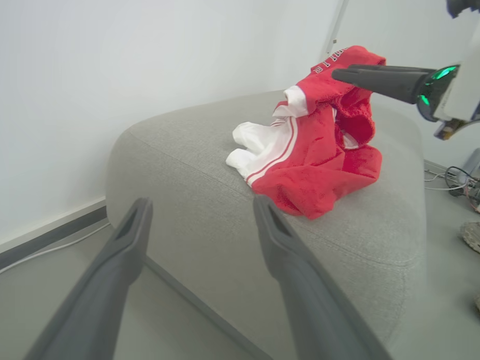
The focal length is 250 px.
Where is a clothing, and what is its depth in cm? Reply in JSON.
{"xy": [316, 162], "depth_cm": 33.6}
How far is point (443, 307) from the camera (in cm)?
62.8
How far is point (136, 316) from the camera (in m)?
0.519
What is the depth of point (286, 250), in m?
0.079
